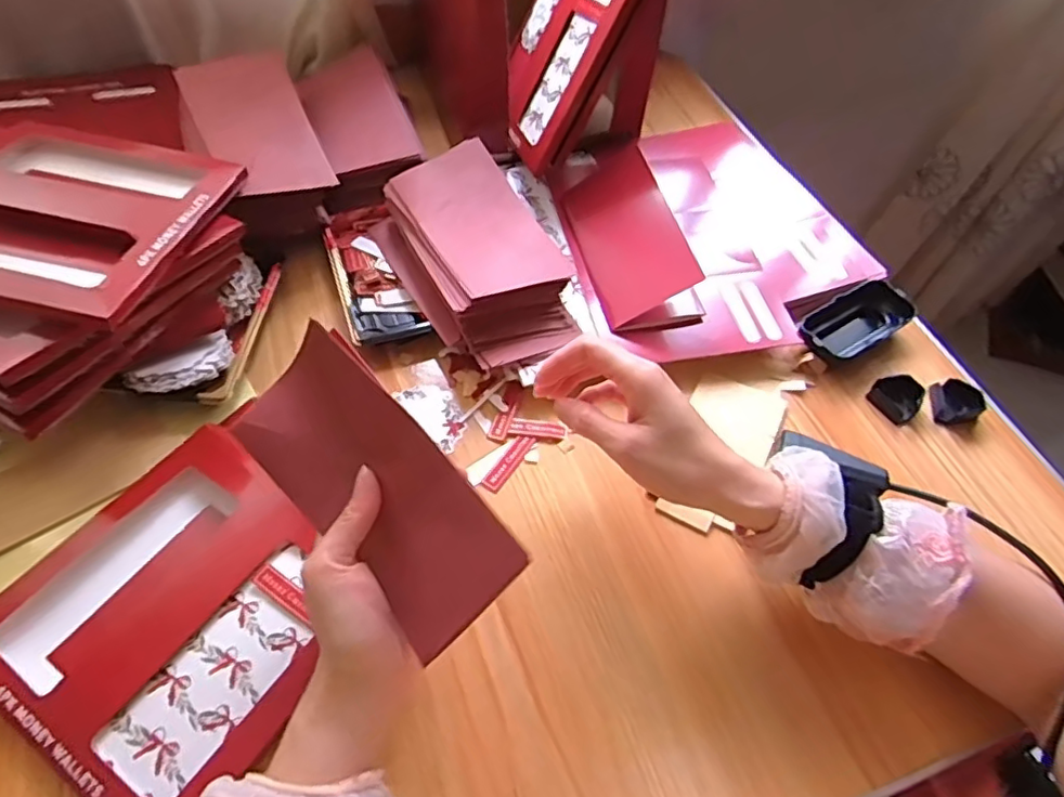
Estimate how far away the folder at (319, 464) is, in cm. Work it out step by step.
Edges: (281, 376), (478, 616)
True span ≈ 16.9 cm
Span in the image = √((478 - 281)² + (616 - 376)²) = 310 px
Focal length ≈ 640 px
Depth = focal length · true span / span in the image = 640 · 16.9 / 310 = 34.9 cm
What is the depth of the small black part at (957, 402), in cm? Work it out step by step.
Edges: (930, 402), (985, 402)
True span ≈ 4.6 cm
Span in the image = 985 - 930 = 55 px
Depth = focal length · true span / span in the image = 640 · 4.6 / 55 = 53.5 cm
